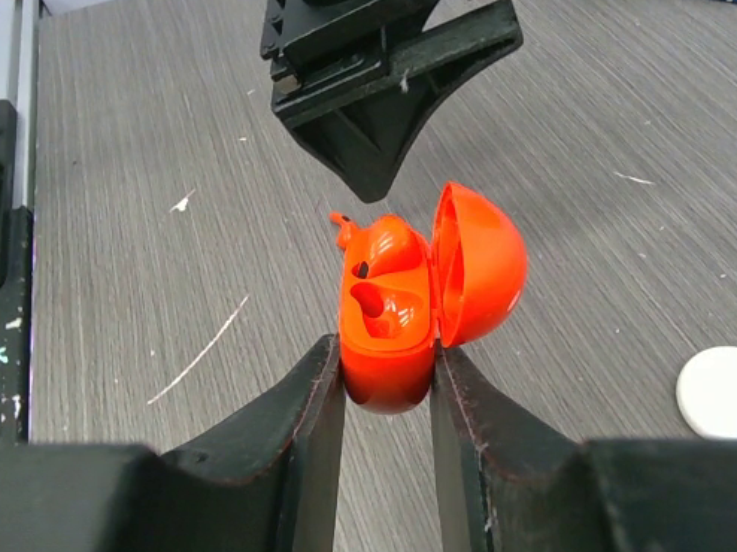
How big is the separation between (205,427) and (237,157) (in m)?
0.200

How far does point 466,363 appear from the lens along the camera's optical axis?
12.1cm

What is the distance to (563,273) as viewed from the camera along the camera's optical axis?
0.321 meters

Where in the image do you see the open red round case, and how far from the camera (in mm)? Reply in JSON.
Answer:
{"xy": [442, 266], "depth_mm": 132}

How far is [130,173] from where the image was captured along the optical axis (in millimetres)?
420

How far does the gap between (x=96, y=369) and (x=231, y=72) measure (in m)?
0.270

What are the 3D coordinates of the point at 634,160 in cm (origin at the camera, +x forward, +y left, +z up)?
(36.5, -17.0, 7.4)

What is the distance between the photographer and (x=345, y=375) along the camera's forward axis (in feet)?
0.420

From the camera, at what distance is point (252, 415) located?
94 mm

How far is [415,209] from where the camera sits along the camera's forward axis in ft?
1.194

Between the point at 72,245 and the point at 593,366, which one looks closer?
the point at 593,366

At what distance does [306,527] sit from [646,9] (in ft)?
1.675

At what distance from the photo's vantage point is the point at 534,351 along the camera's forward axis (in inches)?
11.60

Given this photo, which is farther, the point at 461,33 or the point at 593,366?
the point at 593,366

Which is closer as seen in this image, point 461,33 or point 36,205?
point 461,33

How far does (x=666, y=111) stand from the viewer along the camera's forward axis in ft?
1.272

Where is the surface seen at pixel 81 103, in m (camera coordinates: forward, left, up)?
(0.482, 0.232, 0.139)

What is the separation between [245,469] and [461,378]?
0.052 meters
